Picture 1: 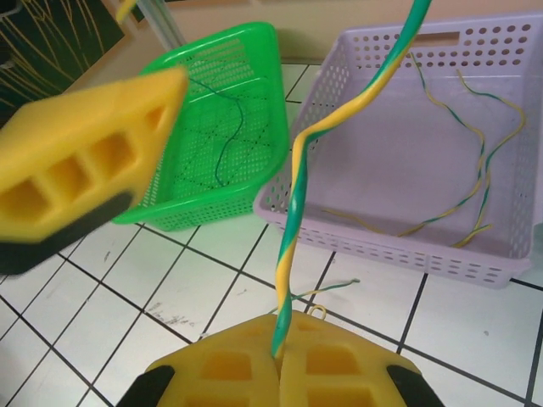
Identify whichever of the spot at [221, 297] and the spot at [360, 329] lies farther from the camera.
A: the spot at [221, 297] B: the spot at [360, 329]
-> A: the spot at [221, 297]
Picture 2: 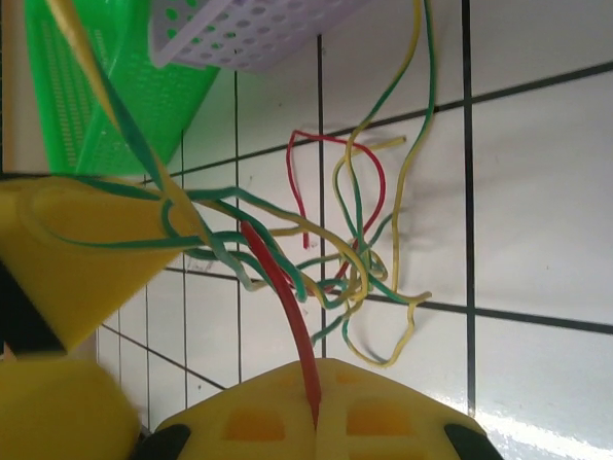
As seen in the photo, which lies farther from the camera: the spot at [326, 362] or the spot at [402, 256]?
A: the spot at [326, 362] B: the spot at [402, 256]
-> B: the spot at [402, 256]
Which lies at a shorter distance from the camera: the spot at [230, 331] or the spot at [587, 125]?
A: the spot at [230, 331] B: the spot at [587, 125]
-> B: the spot at [587, 125]
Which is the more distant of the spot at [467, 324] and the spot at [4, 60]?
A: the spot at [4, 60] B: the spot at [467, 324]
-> A: the spot at [4, 60]
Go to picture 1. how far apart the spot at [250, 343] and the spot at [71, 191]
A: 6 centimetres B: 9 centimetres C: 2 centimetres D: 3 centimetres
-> A: 6 centimetres
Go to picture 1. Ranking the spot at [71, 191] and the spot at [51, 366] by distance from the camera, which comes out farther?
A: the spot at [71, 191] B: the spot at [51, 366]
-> B: the spot at [51, 366]
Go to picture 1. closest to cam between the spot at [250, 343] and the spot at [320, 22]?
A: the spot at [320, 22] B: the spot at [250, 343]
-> B: the spot at [250, 343]
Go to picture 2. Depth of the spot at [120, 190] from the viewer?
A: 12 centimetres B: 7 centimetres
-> A: 12 centimetres
